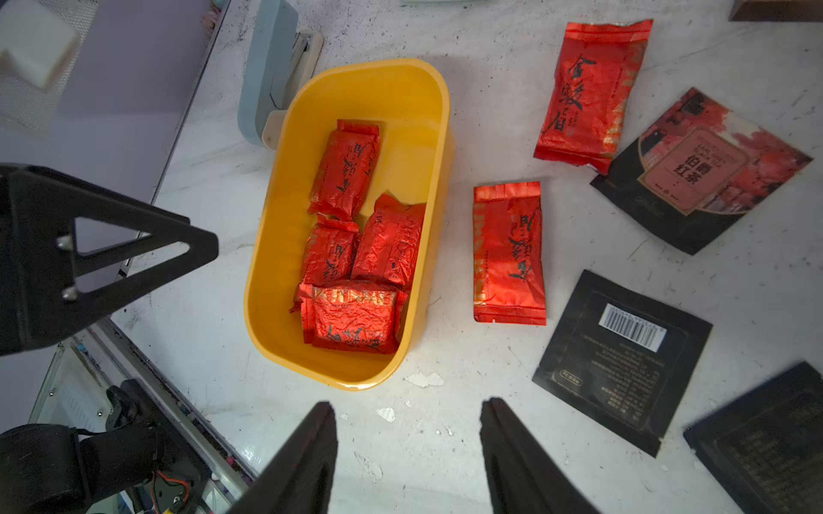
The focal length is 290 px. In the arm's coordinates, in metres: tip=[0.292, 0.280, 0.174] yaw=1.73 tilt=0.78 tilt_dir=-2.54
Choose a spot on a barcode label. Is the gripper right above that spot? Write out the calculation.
Barcode label: at (624, 324)
Spot straight below the gripper: (482, 361)
Gap right in the picture ≈ 0.099 m
Gap up in the picture ≈ 0.028 m
Picture right, in the arm's axes = (cos(yaw), sin(yaw)) = (cos(1.73), sin(1.73)) = (-0.159, 0.987)
Picture up, in the arm's axes = (-sin(yaw), cos(yaw)) = (-0.987, -0.159)
Move = gap right * picture right + gap up * picture up = 0.099 * (-0.159, 0.987) + 0.028 * (-0.987, -0.159) = (-0.043, 0.093) m
Goal = tip + move = (0.292, 0.280) + (-0.043, 0.093) = (0.249, 0.373) m
Distance to move = sqrt((-0.043)^2 + 0.093^2) = 0.102 m
Lined up (within 0.02 m)? 0.102 >= 0.02, so no
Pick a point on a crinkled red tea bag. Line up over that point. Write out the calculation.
Crinkled red tea bag: at (352, 147)
Spot straight below the gripper: (482, 361)
Gap right in the picture ≈ -0.113 m
Gap up in the picture ≈ 0.187 m
Picture right, in the arm's axes = (cos(yaw), sin(yaw)) = (cos(1.73), sin(1.73)) = (-0.159, 0.987)
Picture up, in the arm's axes = (-sin(yaw), cos(yaw)) = (-0.987, -0.159)
Move = gap right * picture right + gap up * picture up = -0.113 * (-0.159, 0.987) + 0.187 * (-0.987, -0.159) = (-0.167, -0.141) m
Goal = tip + move = (0.292, 0.280) + (-0.167, -0.141) = (0.125, 0.139) m
Distance to move = sqrt((-0.167)^2 + (-0.141)^2) = 0.219 m
Lined up to begin with (within 0.02 m)? 0.219 >= 0.02, so no
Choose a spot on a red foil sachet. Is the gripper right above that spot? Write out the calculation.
Red foil sachet: at (510, 290)
Spot straight below the gripper: (482, 361)
Gap right in the picture ≈ 0.026 m
Gap up in the picture ≈ 0.052 m
Picture right, in the arm's axes = (cos(yaw), sin(yaw)) = (cos(1.73), sin(1.73)) = (-0.159, 0.987)
Picture up, in the arm's axes = (-sin(yaw), cos(yaw)) = (-0.987, -0.159)
Move = gap right * picture right + gap up * picture up = 0.026 * (-0.159, 0.987) + 0.052 * (-0.987, -0.159) = (-0.055, 0.017) m
Goal = tip + move = (0.292, 0.280) + (-0.055, 0.017) = (0.237, 0.297) m
Distance to move = sqrt((-0.055)^2 + 0.017^2) = 0.058 m
Lined up (within 0.02 m)? 0.058 >= 0.02, so no
